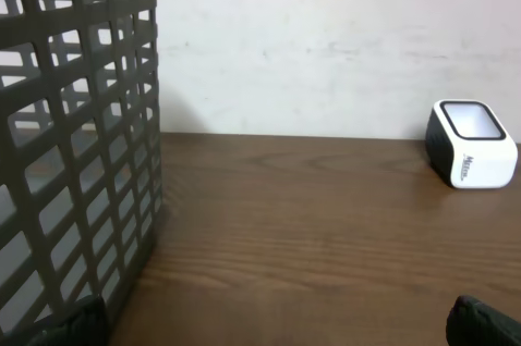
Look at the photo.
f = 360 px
Could you work out how far sideways the hand needs to shift to line up with the scanner? Measure in millimeters. No need to be exact. Answer: Right by 252mm.
What vertical offset, in the gripper frame, lies between the basket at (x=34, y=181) and the gripper's approach axis? Measure in millimeters. No need to be exact. Answer: Up by 8mm.
What is the depth gap between the gripper fingertips and the basket, along the approach direction only? Measure in millimeters. No need to be exact. Answer: About 69mm.
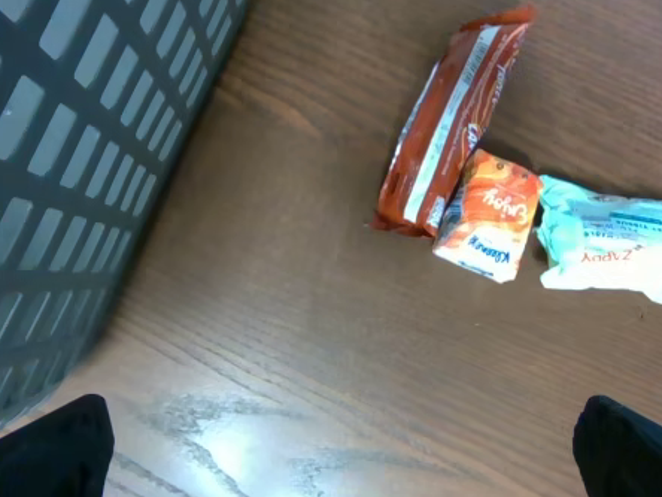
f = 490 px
Could you work out how far sideways the hand needs to shift to line up with the small orange pack? Measure in millimeters. No need to be exact. Answer: Right by 95mm.
What vertical offset, in the gripper frame, lies between the orange-red wrapper and the gripper's approach axis? Measure in millimeters. No need to be exact. Answer: Up by 8mm.
What is the depth gap between the gripper fingertips and the small orange pack, along the approach direction only? Measure in millimeters. No need to be exact. Answer: About 214mm.
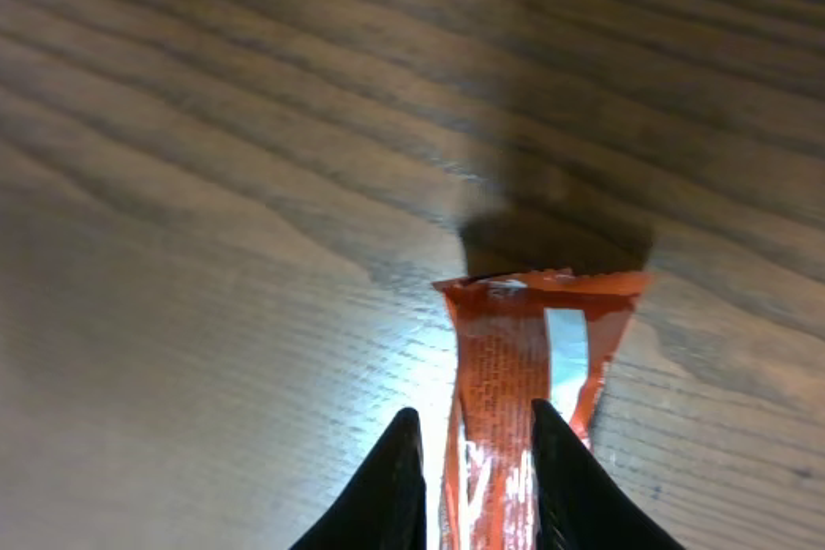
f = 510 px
Could you work out how far sideways the hand needs to shift to line up with the orange packet at (x=514, y=345)? Measure in millimeters. No need to be exact. Answer: Right by 11mm.
What vertical offset, in the gripper frame, lies between the orange packet at (x=514, y=345) and the gripper's approach axis? Measure in millimeters. No need to be exact. Answer: Up by 8mm.
What is the depth gap between the gripper fingertips and the orange packet at (x=514, y=345), along the approach direction only? Measure in millimeters. No need to be exact. Answer: About 23mm.
